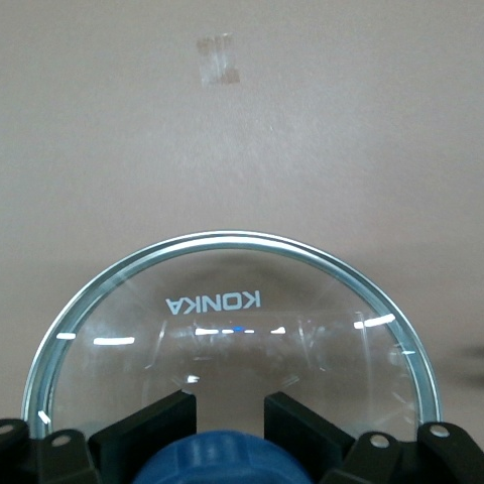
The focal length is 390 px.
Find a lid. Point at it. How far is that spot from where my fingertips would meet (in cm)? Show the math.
Where the fingertips would meet: pixel (232, 394), depth ≈ 16.4 cm
Lid: pixel (232, 318), depth ≈ 20.4 cm
Forward = object depth - fingertip depth = 20.4 - 16.4 = 4.0 cm
Right of the fingertips ≈ -0.3 cm
Down from the fingertips ≈ -2.5 cm
Total distance = √(forward² + right² + down²) = √(4.0² + (-0.3)² + (-2.5)²) = 4.7 cm
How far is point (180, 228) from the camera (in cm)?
24.5
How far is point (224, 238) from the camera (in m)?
0.172
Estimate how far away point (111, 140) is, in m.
0.238
